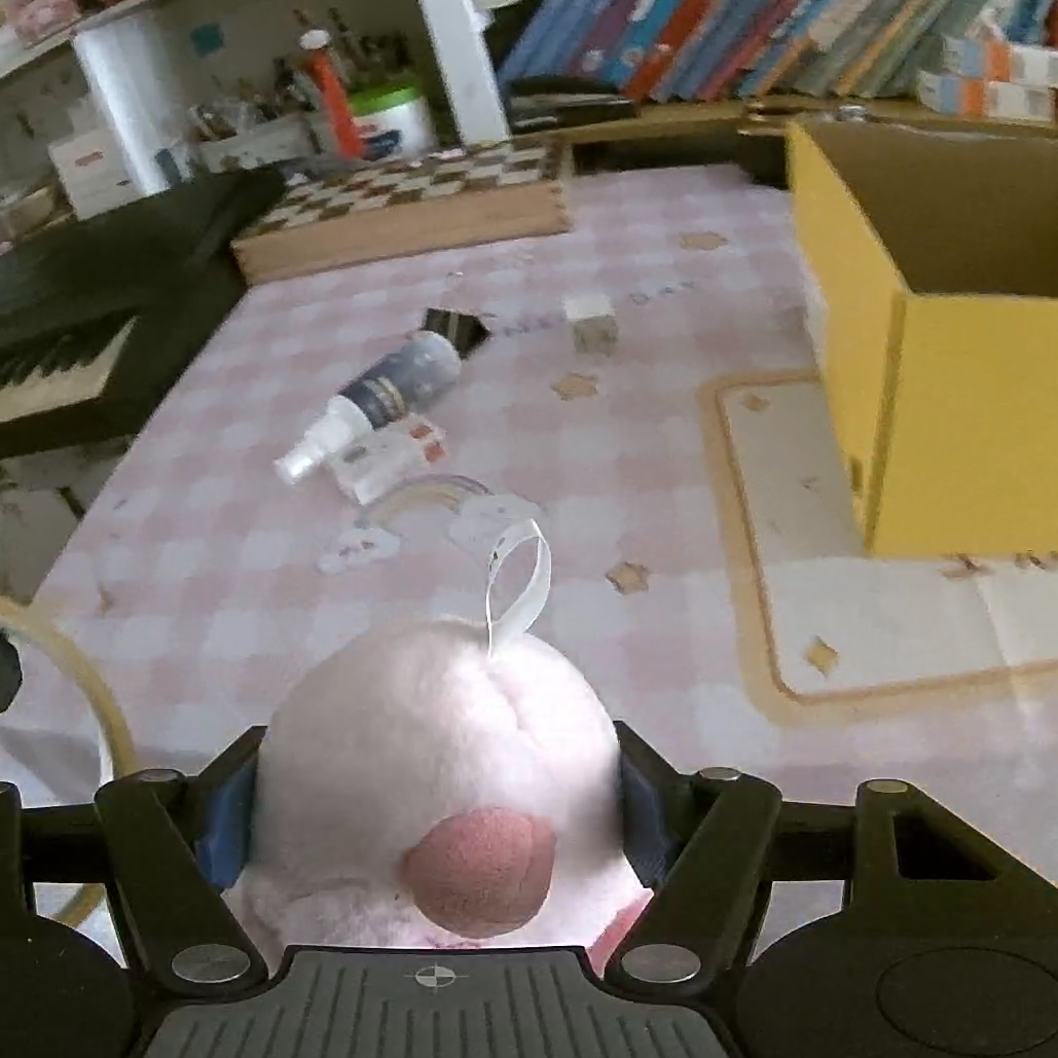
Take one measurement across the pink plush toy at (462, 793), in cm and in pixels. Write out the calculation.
Physical span ~ 5.1 cm
Edge pixels: (257, 790), (618, 797)
Span in pixels = sqrt((618 - 257)**2 + (797 - 790)**2) = 361 px
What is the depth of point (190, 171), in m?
0.849
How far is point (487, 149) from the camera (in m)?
0.622
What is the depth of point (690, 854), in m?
0.074
